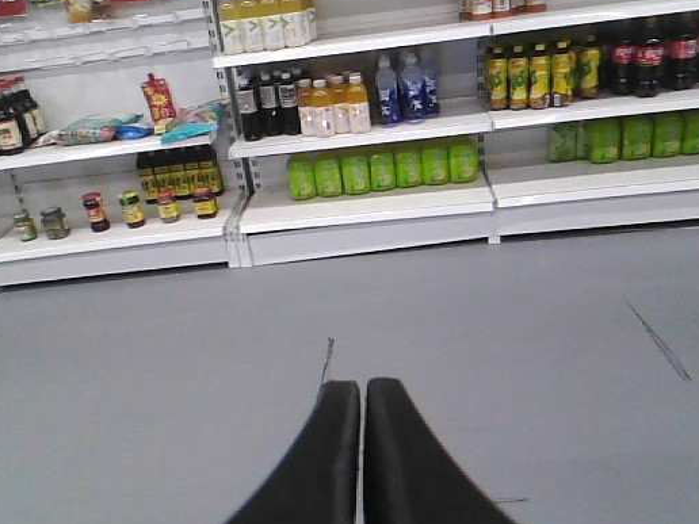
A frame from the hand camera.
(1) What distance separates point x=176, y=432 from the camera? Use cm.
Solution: 159.1 cm
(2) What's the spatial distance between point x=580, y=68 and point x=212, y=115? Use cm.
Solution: 124.7 cm
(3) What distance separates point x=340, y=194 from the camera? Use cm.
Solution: 239.9 cm
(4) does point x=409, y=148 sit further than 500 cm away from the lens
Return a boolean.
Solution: False
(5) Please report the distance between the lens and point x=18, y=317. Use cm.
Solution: 223.9 cm
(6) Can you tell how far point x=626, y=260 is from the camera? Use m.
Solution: 2.046 m
